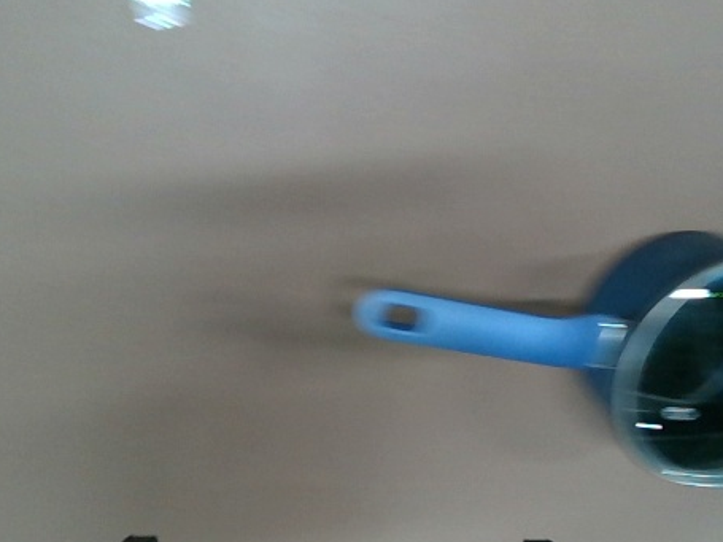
the point at 288,321 depth value - 17.6 inches
the point at 86,143 distance from viewpoint - 15.7 inches
line length the point at 518,380 to the point at 123,482 - 12.6 inches
